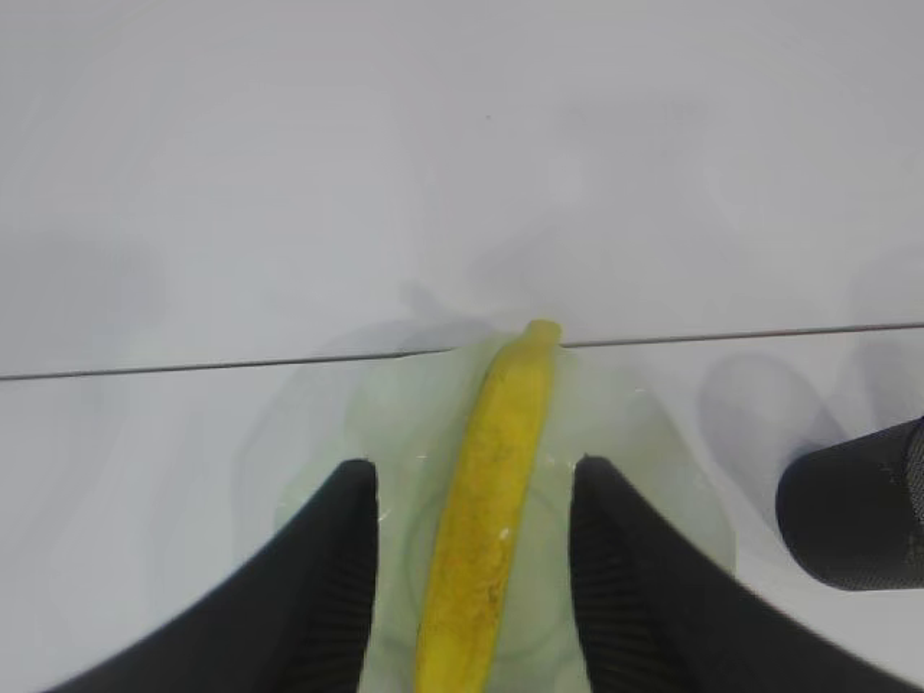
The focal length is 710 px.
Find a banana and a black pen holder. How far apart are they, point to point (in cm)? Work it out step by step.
Banana: pixel (491, 534), depth ≈ 34.5 cm
Black pen holder: pixel (859, 506), depth ≈ 34.6 cm
Gap across the image ≈ 17.8 cm
Depth gap = 34.6 - 34.5 = 0.1 cm
Straight-line distance = sqrt(gap across the image^2 + depth gap^2) = sqrt(17.8^2 + 0.1^2) = 17.8 cm
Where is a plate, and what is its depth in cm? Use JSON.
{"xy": [635, 462], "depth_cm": 38.2}
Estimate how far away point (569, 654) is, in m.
0.362
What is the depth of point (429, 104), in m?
0.471
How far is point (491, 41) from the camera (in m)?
0.499
